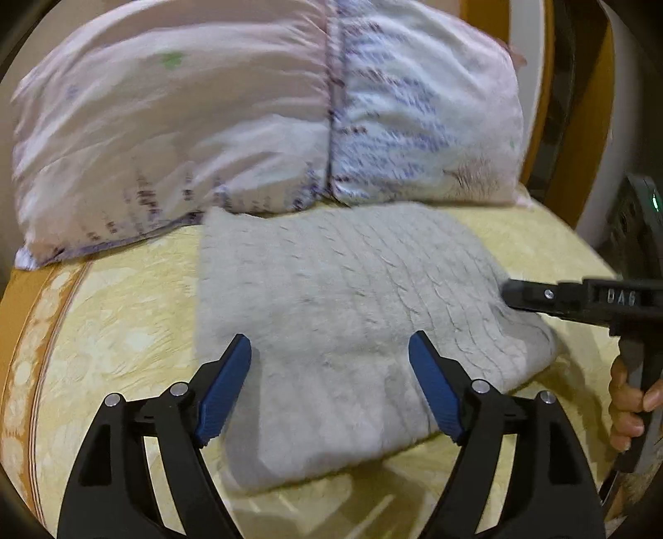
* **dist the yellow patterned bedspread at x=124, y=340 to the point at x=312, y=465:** 180 mm.
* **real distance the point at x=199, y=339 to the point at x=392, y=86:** 339 mm.
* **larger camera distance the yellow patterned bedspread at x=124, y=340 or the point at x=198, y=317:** The yellow patterned bedspread at x=124, y=340.
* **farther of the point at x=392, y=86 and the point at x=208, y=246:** The point at x=392, y=86.
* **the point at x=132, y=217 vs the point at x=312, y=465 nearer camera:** The point at x=312, y=465.
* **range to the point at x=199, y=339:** 118 mm.
